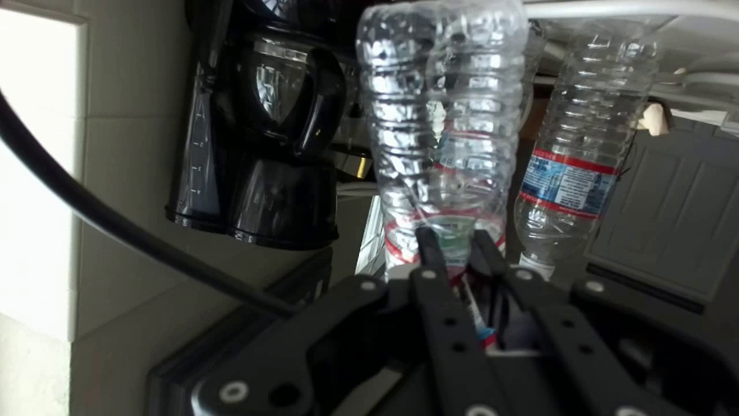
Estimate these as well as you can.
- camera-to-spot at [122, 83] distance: 35 cm.
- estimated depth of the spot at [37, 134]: 34 cm.
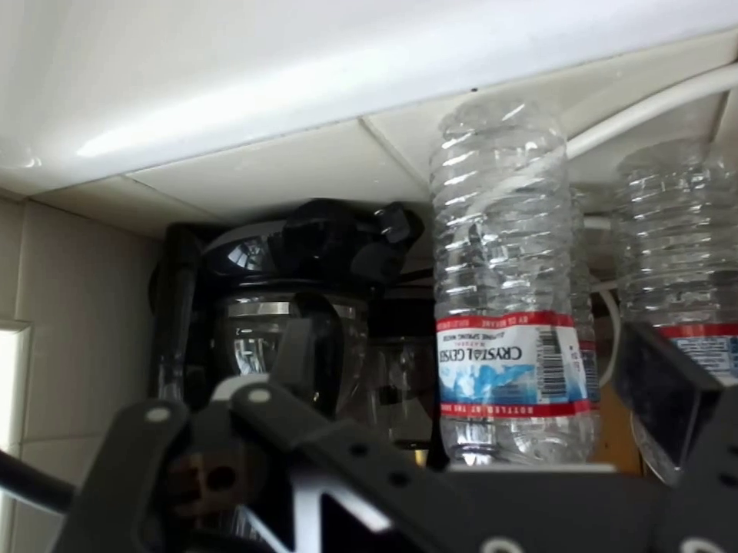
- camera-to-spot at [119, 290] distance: 42 cm.
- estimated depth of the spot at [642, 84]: 24 cm.
